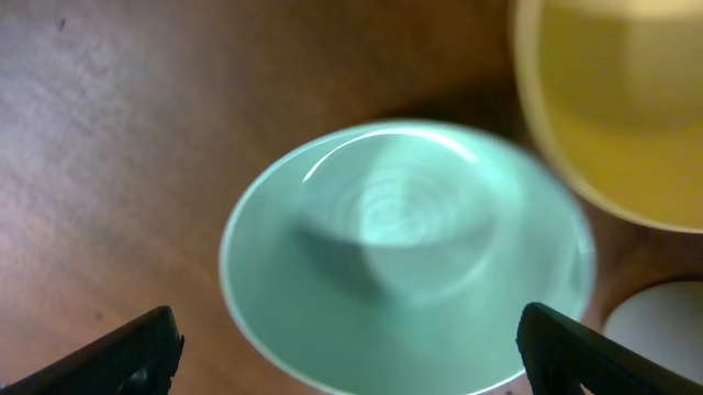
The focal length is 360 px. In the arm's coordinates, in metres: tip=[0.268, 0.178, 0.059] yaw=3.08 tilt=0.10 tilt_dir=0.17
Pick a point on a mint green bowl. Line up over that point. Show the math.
Mint green bowl: at (405, 251)
Going straight down, the gripper lands at: (367, 202)
Gap right in the image ≈ 0.019 m
Gap up in the image ≈ -0.025 m
Image right, in the arm's axes = (cos(yaw), sin(yaw)) = (cos(3.08), sin(3.08)) = (-0.998, 0.062)
Image up, in the arm's axes = (-sin(yaw), cos(yaw)) = (-0.062, -0.998)
Move = gap right × image right + gap up × image up = 0.019 × (-0.998, 0.062) + (-0.025) × (-0.062, -0.998) = (-0.017, 0.026) m
Target = tip + move = (0.268, 0.178) + (-0.017, 0.026) = (0.251, 0.204) m
Distance to move = √((-0.017)² + 0.026²) = 0.031 m
Lined up before moving (within 0.02 m)? 0.031 ≥ 0.02, so no
